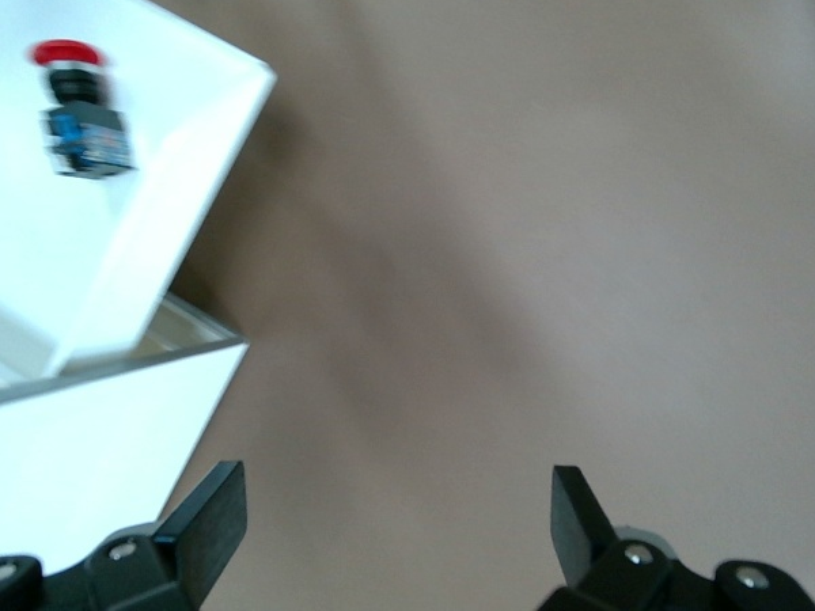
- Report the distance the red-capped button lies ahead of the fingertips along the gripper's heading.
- 17.5 cm
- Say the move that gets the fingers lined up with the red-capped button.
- 21.5 cm left, then 18.5 cm up
